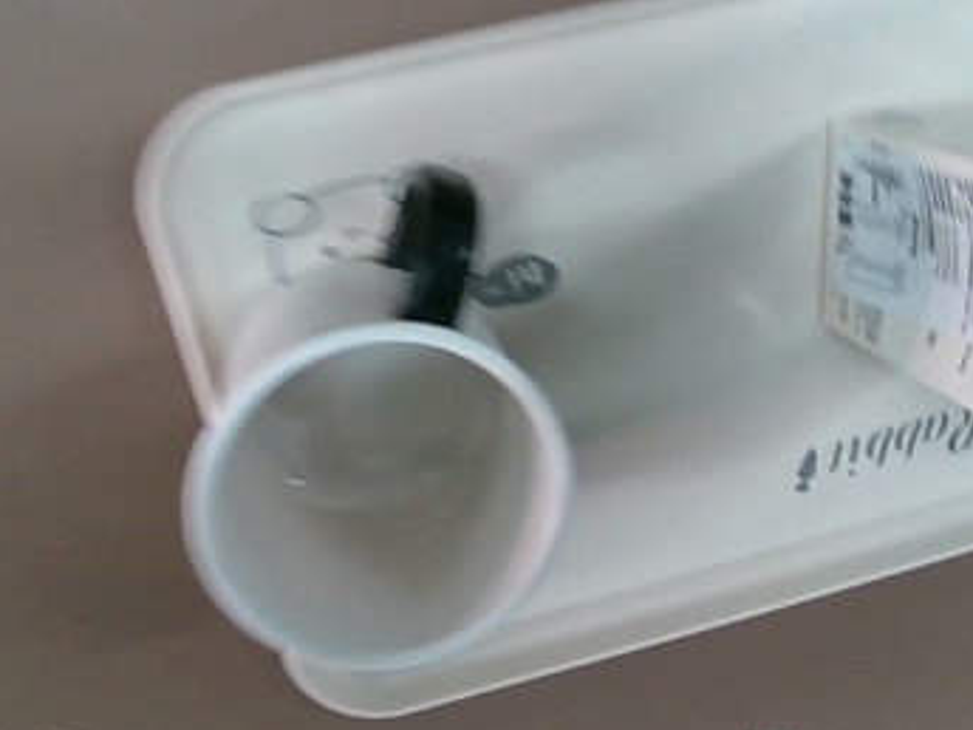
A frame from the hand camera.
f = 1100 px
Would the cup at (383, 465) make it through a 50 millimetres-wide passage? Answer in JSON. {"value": false}
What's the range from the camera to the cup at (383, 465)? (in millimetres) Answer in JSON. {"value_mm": 359}
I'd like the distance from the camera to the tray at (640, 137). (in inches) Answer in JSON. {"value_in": 13.6}
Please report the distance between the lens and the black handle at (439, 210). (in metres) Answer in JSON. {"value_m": 0.289}
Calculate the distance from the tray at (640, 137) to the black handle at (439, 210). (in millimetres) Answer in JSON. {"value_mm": 88}
